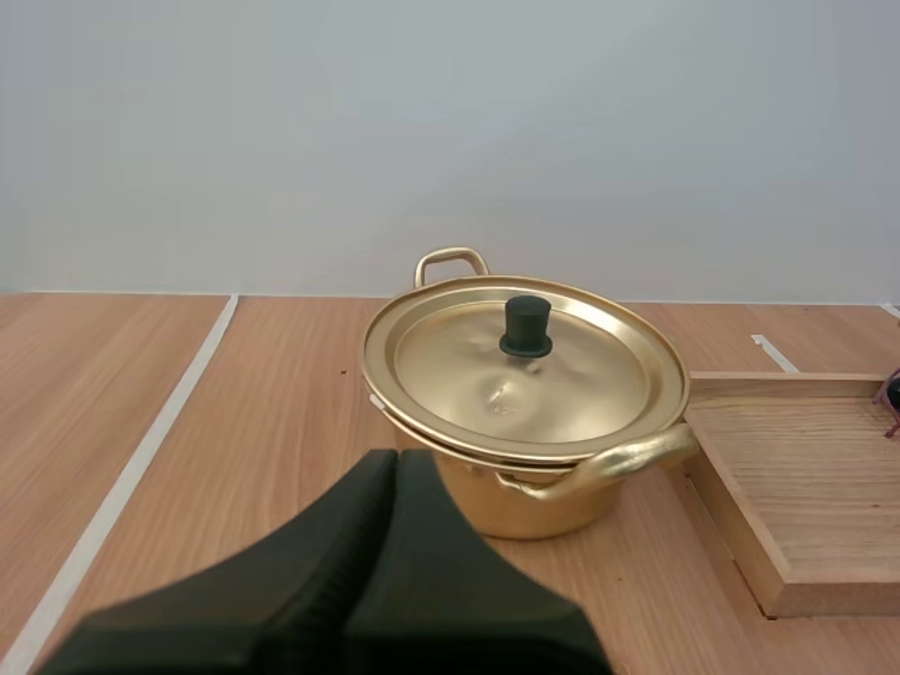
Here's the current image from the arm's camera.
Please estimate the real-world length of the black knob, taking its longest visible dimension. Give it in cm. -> 3.2 cm.
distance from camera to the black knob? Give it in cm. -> 27.3 cm.
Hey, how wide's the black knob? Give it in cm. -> 2.1 cm.
